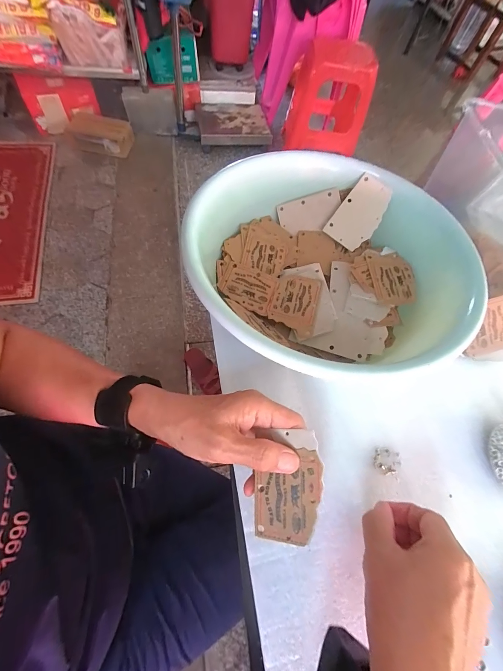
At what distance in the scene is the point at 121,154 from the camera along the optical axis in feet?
5.156

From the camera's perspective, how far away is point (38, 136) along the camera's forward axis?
5.167 feet

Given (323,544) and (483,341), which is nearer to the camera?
(323,544)

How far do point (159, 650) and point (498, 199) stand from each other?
0.737 meters

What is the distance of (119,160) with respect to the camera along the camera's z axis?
156.8 cm

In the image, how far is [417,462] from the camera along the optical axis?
0.294m

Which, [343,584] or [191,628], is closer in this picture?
[343,584]

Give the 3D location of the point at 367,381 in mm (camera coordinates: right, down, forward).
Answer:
(129, 51, 313)

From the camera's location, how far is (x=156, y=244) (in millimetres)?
1269

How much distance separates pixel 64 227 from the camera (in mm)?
1309

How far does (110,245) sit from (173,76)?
41.68 inches

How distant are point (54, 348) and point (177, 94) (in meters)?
1.757

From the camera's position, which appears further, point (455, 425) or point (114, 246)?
point (114, 246)

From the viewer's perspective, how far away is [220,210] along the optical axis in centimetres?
33.6

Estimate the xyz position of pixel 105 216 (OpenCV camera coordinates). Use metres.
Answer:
(-0.690, -0.559, 1.327)

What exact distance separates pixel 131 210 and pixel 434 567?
5.713ft

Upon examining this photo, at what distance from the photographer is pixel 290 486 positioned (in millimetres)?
224

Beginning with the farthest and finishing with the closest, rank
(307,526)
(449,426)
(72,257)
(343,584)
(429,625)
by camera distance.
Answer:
(72,257)
(449,426)
(343,584)
(307,526)
(429,625)

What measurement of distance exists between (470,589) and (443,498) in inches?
4.79

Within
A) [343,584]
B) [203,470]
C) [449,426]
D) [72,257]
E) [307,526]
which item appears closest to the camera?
[307,526]

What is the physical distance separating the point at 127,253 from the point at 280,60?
4.928 ft

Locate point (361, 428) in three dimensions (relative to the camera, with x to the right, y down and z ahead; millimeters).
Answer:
(118, 99, 301)

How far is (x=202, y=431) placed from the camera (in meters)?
0.219
